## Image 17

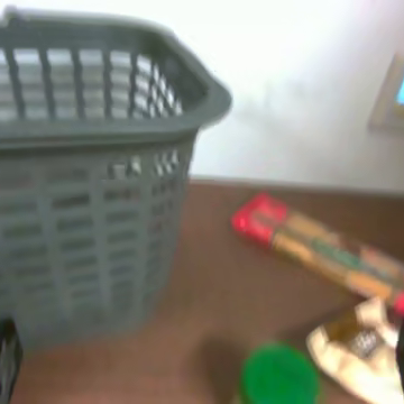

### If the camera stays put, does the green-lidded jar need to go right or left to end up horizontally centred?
Left

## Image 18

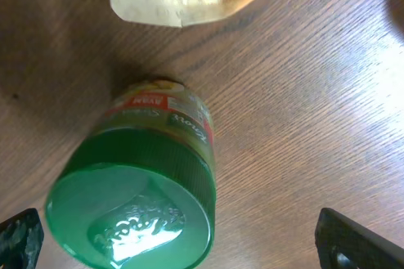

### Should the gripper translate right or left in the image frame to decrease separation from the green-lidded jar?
Left

